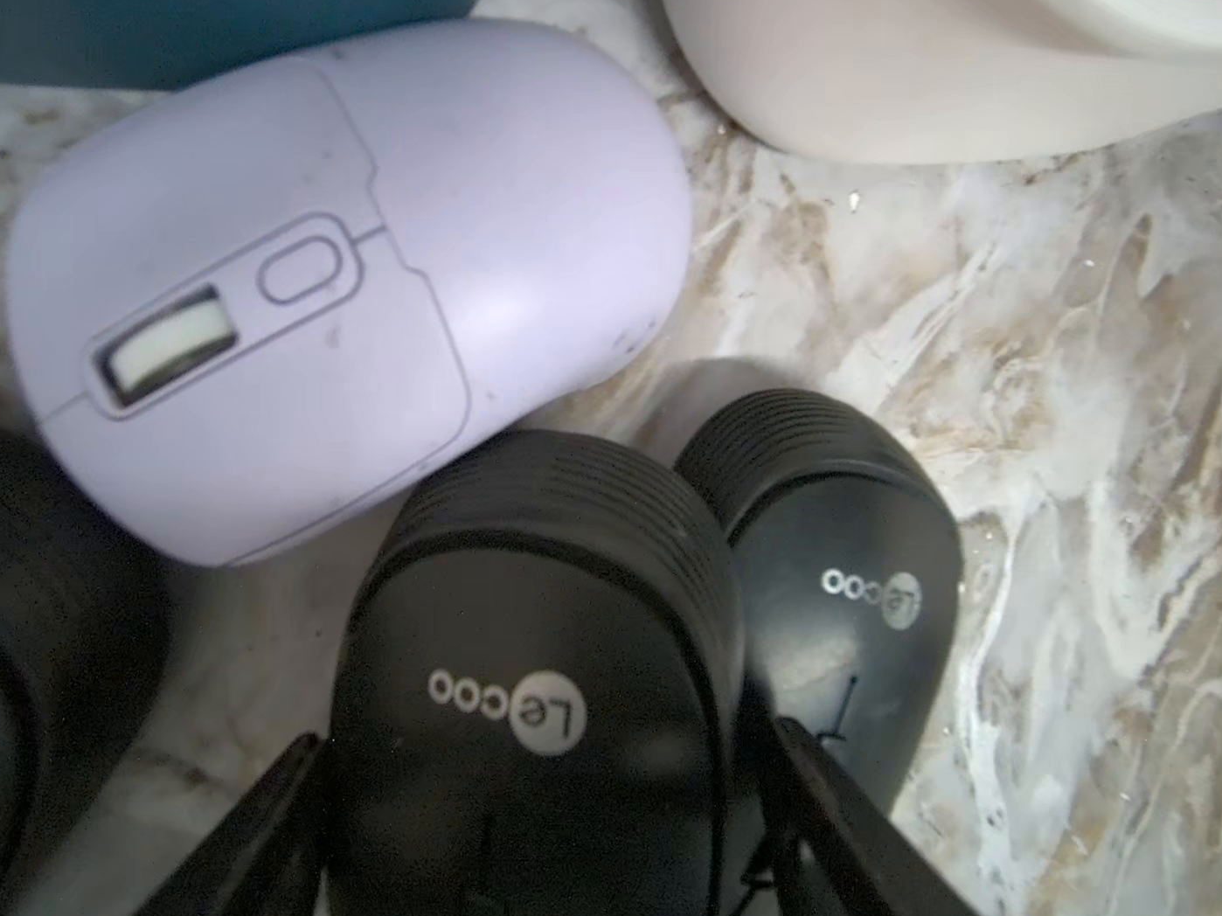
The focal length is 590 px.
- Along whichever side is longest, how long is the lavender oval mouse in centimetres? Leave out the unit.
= 9.8
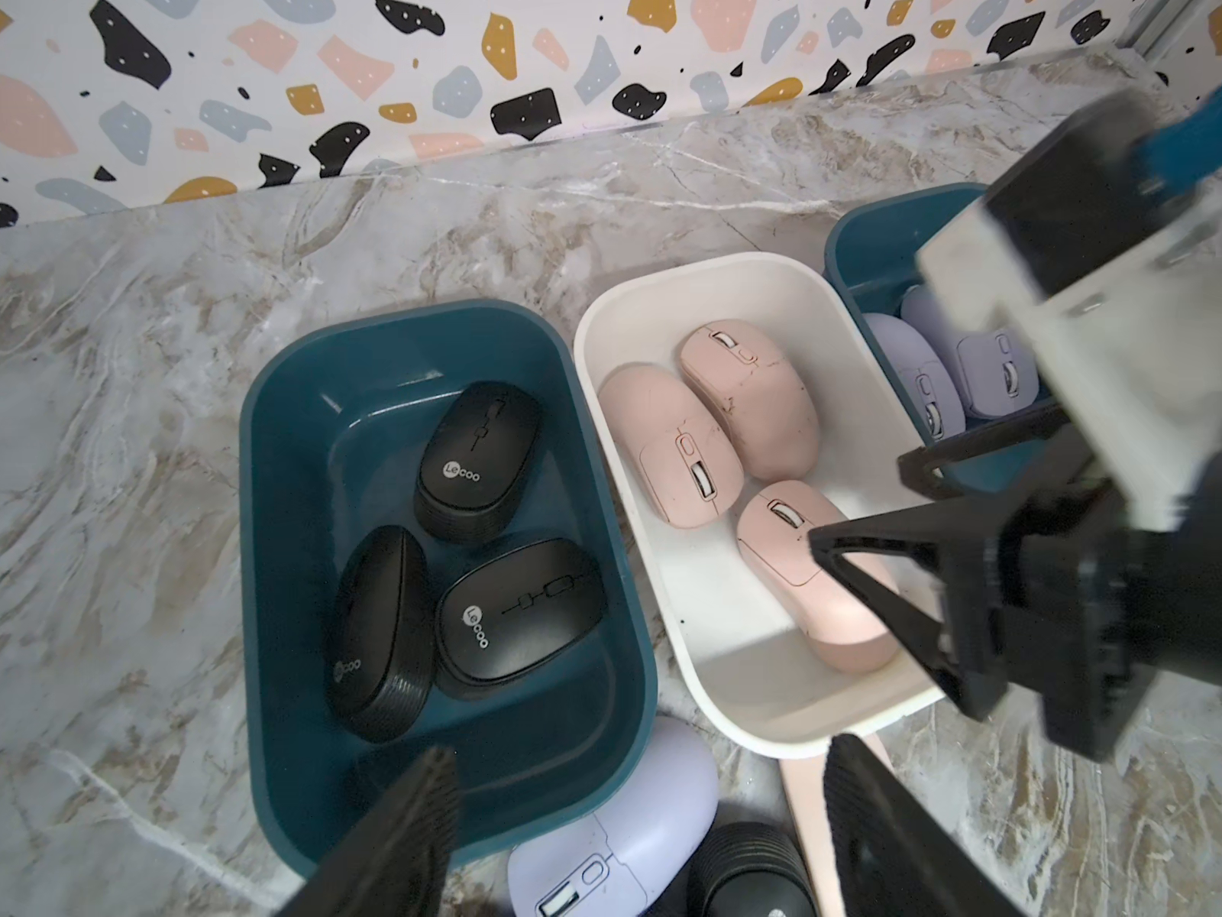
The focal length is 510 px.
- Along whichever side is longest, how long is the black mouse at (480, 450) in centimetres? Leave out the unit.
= 9.4
